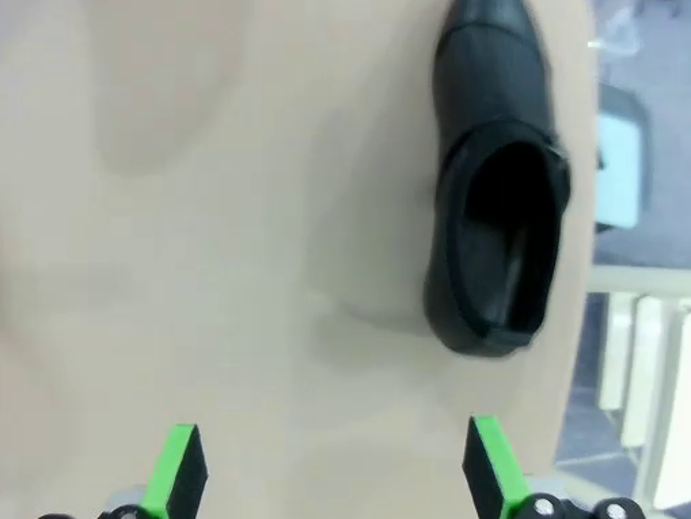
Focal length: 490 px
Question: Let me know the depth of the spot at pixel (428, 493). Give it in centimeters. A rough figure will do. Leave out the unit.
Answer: 34

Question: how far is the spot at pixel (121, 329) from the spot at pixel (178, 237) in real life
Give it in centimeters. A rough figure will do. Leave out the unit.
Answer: 8

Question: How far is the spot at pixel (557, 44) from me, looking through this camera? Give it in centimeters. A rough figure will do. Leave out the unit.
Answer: 34

